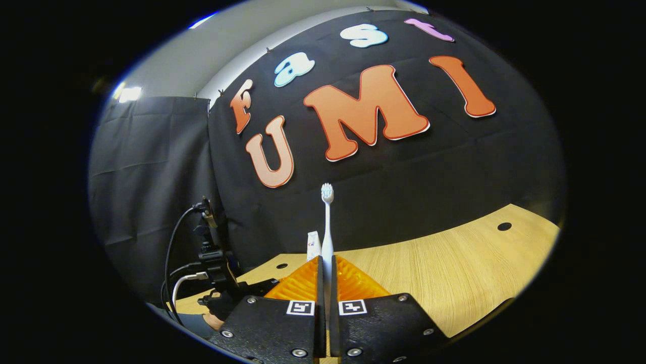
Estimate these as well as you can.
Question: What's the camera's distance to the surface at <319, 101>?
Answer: 50.9 centimetres

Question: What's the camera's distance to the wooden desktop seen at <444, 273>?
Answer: 22.4 centimetres

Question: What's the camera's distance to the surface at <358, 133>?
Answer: 47.2 centimetres

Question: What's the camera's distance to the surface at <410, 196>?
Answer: 44.3 centimetres

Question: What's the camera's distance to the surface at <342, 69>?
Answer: 44.7 centimetres

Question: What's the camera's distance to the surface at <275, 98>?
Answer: 61.7 centimetres

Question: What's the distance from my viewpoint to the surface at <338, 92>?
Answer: 46.9 centimetres

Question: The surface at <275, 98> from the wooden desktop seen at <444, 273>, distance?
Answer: 90.6 centimetres

